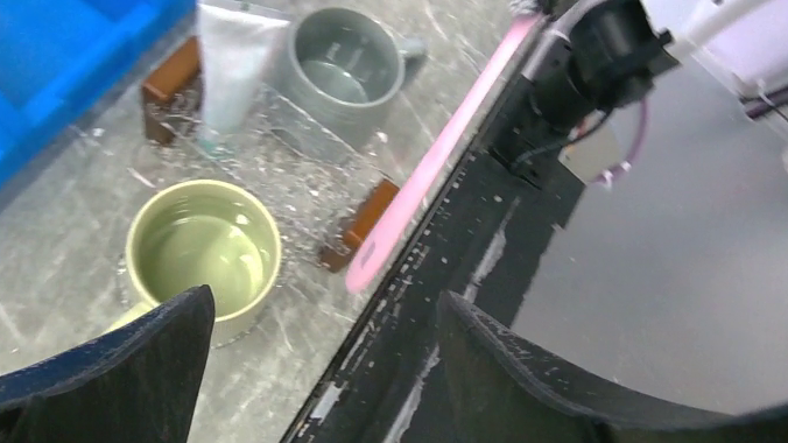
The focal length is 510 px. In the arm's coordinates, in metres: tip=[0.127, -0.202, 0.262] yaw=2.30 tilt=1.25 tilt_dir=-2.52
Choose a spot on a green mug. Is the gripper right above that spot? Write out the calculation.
Green mug: pixel (203, 238)
Where the gripper would land: (228, 370)
Offset right in the picture ≈ -0.029 m
Offset up in the picture ≈ 0.098 m
Picture right, in the arm's axes = (cos(yaw), sin(yaw)) = (cos(2.30), sin(2.30)) = (-0.666, 0.746)
Picture up, in the arm's axes = (-sin(yaw), cos(yaw)) = (-0.746, -0.666)
Move = offset right × picture right + offset up × picture up = -0.029 × (-0.666, 0.746) + 0.098 × (-0.746, -0.666) = (-0.054, -0.087) m
Target = tip + move = (0.127, -0.202) + (-0.054, -0.087) = (0.073, -0.289) m
Length of the move = √((-0.054)² + (-0.087)²) = 0.102 m
Lined up (within 0.02 m)? 0.102 ≥ 0.02, so no
